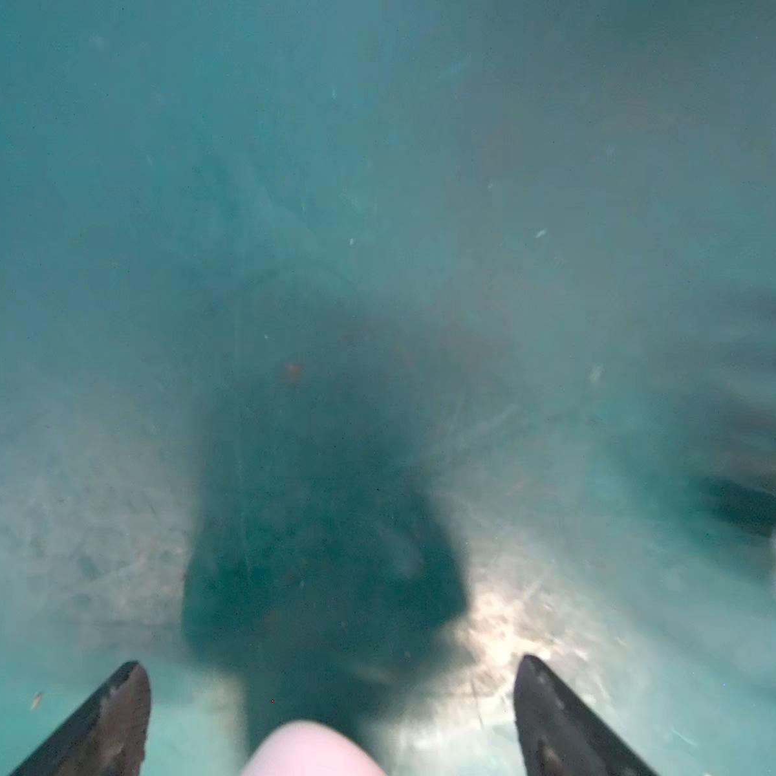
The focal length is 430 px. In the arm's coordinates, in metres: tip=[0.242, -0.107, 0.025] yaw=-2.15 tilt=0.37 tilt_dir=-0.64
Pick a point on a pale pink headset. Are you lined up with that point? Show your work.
Pale pink headset: pixel (312, 748)
Going straight down, the gripper lands at: (327, 628)
Gap right in the image: about -0.004 m
Gap up in the image: about -0.029 m
Image right, in the arm's axes = (cos(yaw), sin(yaw)) = (cos(-2.15), sin(-2.15)) = (-0.547, -0.837)
Image up, in the arm's axes = (-sin(yaw), cos(yaw)) = (0.837, -0.547)
Move = gap right * image right + gap up * image up = -0.004 * (-0.547, -0.837) + (-0.029) * (0.837, -0.547) = (-0.022, 0.019) m
Target = tip + move = (0.242, -0.107) + (-0.022, 0.019) = (0.220, -0.088) m
Length of the move = sqrt((-0.022)^2 + 0.019^2) = 0.029 m
Lined up (within 0.02 m)? 0.029 >= 0.02, so no
